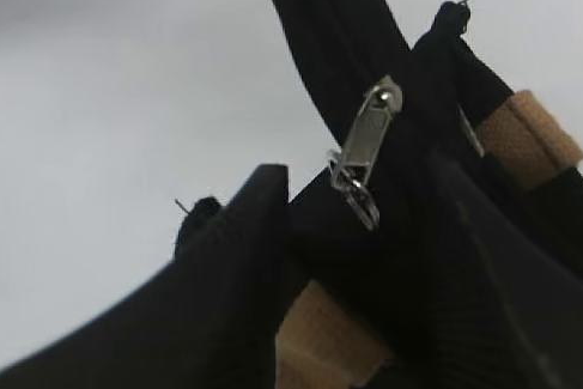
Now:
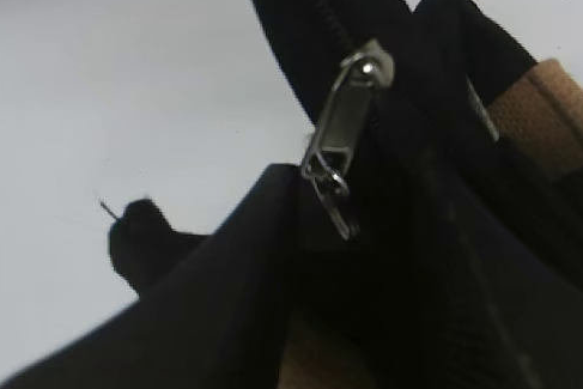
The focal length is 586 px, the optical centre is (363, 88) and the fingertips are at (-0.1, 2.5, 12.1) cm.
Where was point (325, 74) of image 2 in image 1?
[348, 102]
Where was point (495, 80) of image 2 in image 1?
[480, 107]
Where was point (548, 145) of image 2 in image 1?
[524, 160]
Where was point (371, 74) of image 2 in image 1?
[387, 102]
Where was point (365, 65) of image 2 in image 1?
[383, 94]
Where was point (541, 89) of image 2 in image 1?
[517, 114]
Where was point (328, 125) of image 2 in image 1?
[353, 144]
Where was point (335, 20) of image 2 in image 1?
[357, 61]
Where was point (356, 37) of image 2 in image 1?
[373, 73]
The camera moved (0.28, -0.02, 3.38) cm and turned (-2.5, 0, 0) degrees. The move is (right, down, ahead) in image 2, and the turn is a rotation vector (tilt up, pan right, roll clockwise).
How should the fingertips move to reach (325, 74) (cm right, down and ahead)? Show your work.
In image 1: (348, 102)
Lens distortion: small, but there's too little parallax to triangulate reliably
Estimated depth ≈ 11.9 cm
Right of the camera = (x − centre x) × depth / focal length = (325 − 363) × 11.9 / 586 = -0.8 cm
Down from the camera = (y − centre y) × depth / focal length = (74 − 88) × 11.9 / 586 = -0.3 cm
Offset = (right, down, depth) − fingertips = (-0.8, -0.3, 11.9) − (-0.1, 2.5, 12.1) = (-0.7, -2.8, -0.2) cm
Between the fingers? no
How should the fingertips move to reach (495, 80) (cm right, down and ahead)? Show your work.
In image 1: (480, 107)
Lens distortion: small
Corrected for the turn = (480, 107) rotated by (2.5, 0, 0) degrees = (480, 81)
Disparity in x = 480 − 495 = -15 px
Pixels from centre = 480 − 363 = 117 px
Depth = (focal length × move right − pixels from centre × move ahead) / disparity = (586 × 0.28 − 117 × 3.38) / (-15) = (164.08 − 395.46) / (-15) = -231.38 / (-15) = 15.4 cm
Right of the camera = (x − centre x) × depth / focal length = (495 − 363) × 15.4 / 586 = 3.5 cm
Down from the camera = (y − centre y) × depth / focal length = (80 − 88) × 15.4 / 586 = -0.2 cm
Offset = (right, down, depth) − fingertips = (3.5, -0.2, 15.4) − (-0.1, 2.5, 12.1) = (3.6, -2.7, 3.3) cm
Between the fingers? no
